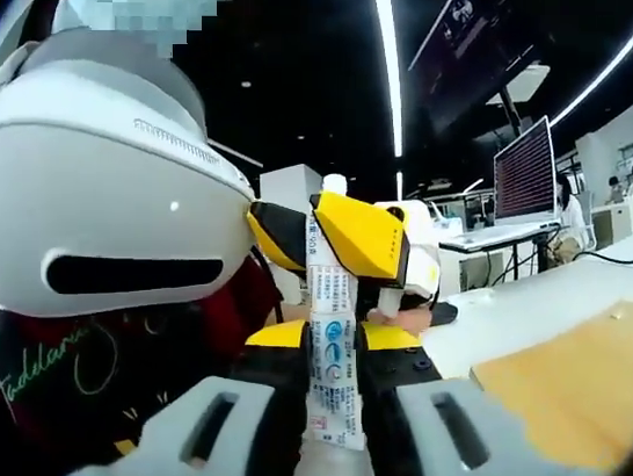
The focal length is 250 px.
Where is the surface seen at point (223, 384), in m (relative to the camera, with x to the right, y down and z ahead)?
(-0.029, 0.046, 0.062)

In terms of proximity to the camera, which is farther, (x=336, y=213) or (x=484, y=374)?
(x=484, y=374)

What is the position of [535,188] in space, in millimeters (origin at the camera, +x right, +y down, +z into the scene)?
(541, -111, 417)

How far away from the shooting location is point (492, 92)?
467 millimetres

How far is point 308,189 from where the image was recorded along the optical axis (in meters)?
4.30

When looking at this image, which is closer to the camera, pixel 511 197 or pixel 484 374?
pixel 484 374

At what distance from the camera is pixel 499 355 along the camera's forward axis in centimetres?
18.6

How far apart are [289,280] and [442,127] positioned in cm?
318.8

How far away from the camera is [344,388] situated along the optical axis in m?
0.10

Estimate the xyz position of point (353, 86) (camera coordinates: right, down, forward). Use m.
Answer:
(0.460, -1.960, 2.721)

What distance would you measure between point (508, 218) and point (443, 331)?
51.4 centimetres

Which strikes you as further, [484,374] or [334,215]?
[484,374]

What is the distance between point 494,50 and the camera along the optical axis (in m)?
0.37

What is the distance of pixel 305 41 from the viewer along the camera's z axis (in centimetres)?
197.4

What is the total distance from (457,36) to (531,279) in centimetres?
73.9

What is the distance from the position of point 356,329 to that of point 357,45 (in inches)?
113.79

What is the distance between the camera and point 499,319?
272 millimetres

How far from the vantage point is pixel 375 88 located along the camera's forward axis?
275.1cm

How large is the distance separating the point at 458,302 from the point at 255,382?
46.3 cm

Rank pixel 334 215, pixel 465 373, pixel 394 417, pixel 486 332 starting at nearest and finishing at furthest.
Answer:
pixel 394 417 → pixel 334 215 → pixel 465 373 → pixel 486 332

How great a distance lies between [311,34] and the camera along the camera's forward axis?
1.88 meters

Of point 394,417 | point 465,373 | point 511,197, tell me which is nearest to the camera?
point 394,417
